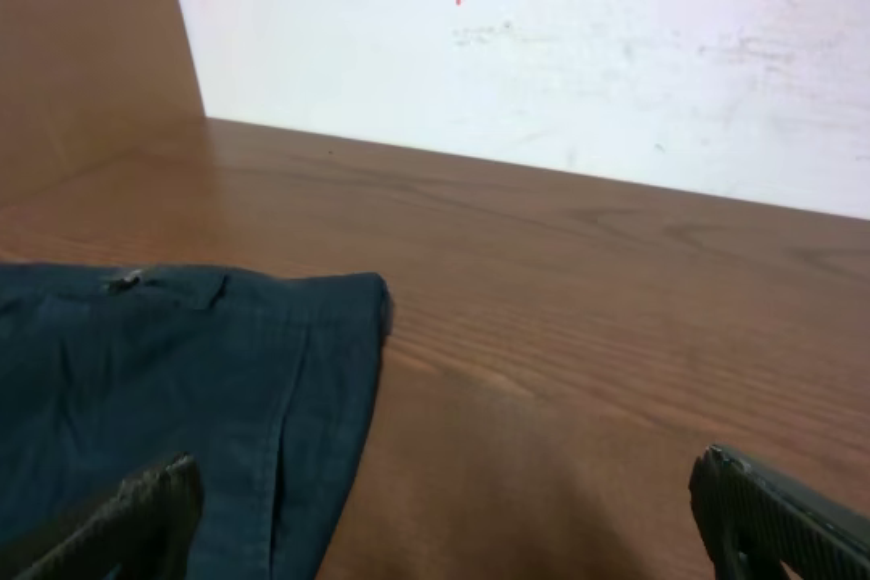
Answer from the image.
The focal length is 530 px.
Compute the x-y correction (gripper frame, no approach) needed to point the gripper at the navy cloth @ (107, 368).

0.188 m to the left and 0.092 m down

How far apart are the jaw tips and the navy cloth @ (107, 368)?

0.267 m

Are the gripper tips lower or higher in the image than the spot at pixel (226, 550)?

higher

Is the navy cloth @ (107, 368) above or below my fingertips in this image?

above

